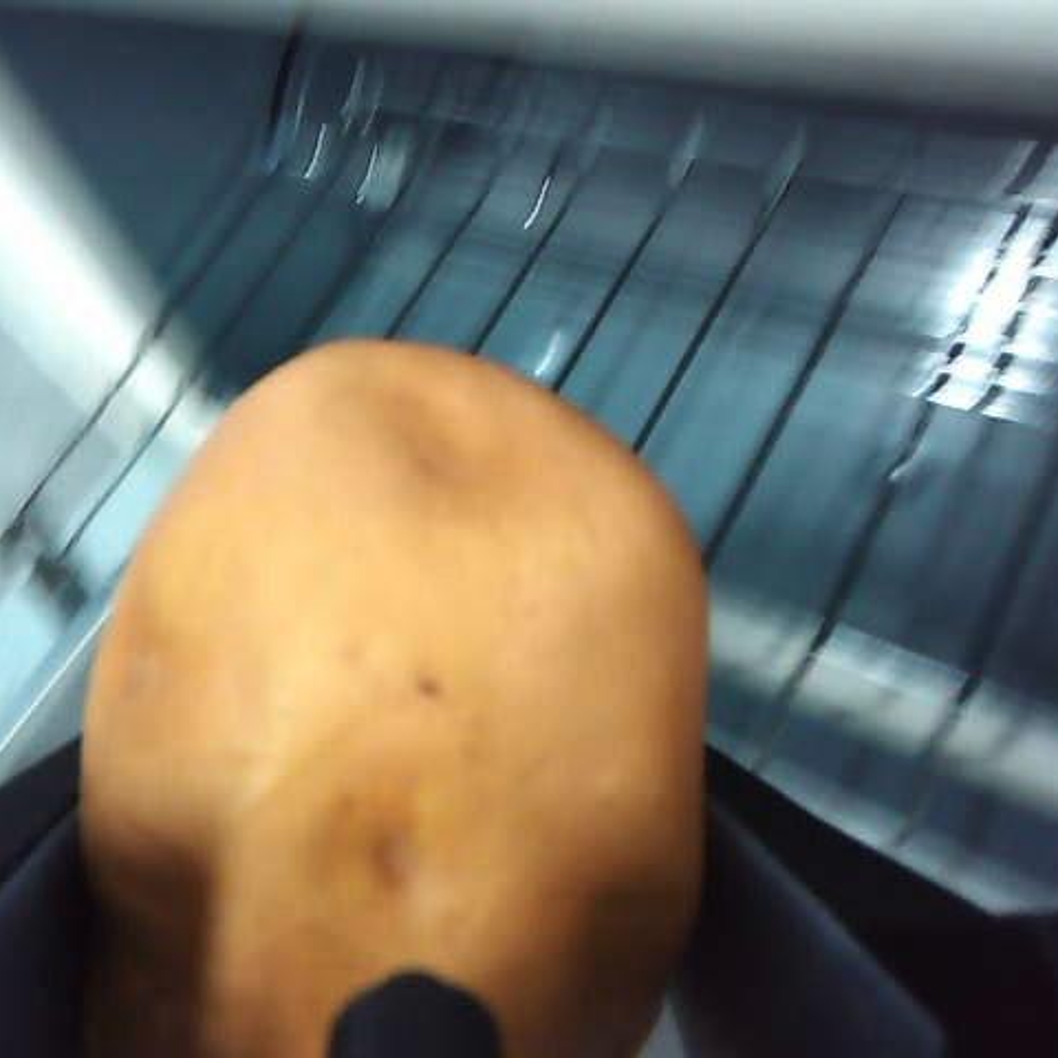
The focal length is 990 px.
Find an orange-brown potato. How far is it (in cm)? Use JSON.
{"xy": [400, 688], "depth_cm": 7.4}
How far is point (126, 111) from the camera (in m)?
0.232
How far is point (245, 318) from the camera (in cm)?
29.1
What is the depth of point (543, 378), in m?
0.279
